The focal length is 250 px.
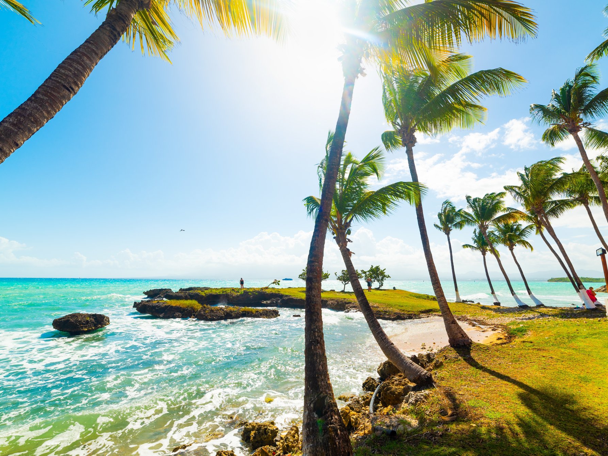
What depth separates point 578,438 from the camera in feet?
11.2

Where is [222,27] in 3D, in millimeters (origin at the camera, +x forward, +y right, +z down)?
(5957, -1827, -4564)

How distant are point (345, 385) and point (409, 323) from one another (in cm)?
1440

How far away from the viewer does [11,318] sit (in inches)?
1059

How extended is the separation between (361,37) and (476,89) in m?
5.52

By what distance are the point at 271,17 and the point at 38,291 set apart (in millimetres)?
86995

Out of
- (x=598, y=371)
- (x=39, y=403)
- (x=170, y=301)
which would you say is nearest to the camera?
(x=598, y=371)

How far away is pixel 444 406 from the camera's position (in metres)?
5.07

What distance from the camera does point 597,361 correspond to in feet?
20.8

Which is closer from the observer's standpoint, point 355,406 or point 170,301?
point 355,406

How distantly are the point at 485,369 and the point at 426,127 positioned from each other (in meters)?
9.24

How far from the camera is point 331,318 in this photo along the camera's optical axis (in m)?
25.5

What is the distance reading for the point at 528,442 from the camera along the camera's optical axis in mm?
3506

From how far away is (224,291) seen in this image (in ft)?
137

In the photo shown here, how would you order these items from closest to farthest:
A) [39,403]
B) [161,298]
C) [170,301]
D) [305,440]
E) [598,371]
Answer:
[305,440] < [598,371] < [39,403] < [170,301] < [161,298]

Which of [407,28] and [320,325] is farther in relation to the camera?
[407,28]

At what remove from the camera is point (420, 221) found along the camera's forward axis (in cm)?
1035

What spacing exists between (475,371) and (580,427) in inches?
137

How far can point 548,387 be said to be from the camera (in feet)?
17.4

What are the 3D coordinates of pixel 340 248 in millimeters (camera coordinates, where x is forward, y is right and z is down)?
(9504, 1441, 800)

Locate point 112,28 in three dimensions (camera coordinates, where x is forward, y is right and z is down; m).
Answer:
(4.52, -3.20, -3.36)

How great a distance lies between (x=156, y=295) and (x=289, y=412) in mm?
43954
